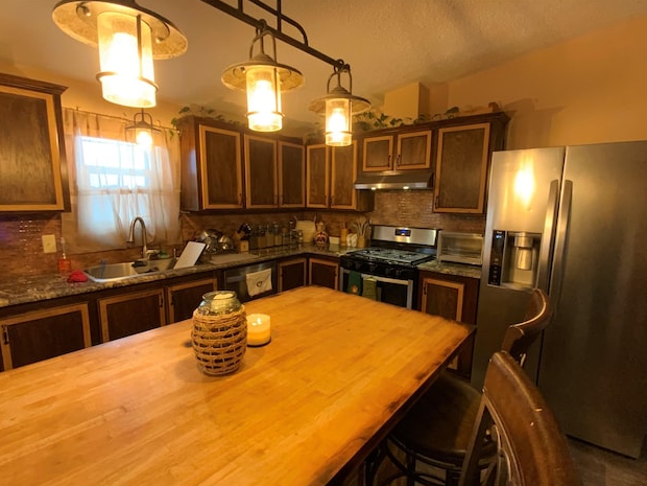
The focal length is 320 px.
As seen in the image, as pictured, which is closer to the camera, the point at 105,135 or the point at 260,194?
the point at 105,135

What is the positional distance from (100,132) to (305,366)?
8.56 ft

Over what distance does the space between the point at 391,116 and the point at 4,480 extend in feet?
11.1

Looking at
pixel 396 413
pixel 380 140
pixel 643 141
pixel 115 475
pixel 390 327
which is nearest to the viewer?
pixel 115 475

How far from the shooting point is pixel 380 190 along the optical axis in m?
3.51

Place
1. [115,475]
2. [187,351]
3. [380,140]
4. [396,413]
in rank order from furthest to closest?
[380,140]
[187,351]
[396,413]
[115,475]

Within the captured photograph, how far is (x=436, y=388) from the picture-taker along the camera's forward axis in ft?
4.33

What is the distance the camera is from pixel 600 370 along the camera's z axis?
1.90m

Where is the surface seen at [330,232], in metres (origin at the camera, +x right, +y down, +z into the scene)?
(0.09, -0.13, 4.06)

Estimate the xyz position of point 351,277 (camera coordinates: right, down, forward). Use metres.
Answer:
(0.26, 0.33, 3.06)

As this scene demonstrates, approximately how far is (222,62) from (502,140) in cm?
235

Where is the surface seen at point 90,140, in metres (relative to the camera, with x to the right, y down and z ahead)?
(-1.83, -0.80, 2.49)

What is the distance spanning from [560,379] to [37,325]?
320cm

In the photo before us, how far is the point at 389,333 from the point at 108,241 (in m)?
2.48

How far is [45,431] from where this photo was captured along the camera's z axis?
74 cm

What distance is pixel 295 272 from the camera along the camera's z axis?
3.39 m

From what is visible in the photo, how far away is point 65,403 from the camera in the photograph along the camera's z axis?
840 millimetres

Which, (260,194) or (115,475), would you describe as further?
(260,194)

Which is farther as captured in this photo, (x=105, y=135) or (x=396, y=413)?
(x=105, y=135)

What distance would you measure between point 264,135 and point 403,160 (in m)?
1.46

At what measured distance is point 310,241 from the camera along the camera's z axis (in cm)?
402

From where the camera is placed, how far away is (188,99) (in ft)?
9.82

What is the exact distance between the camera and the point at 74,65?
2.25m
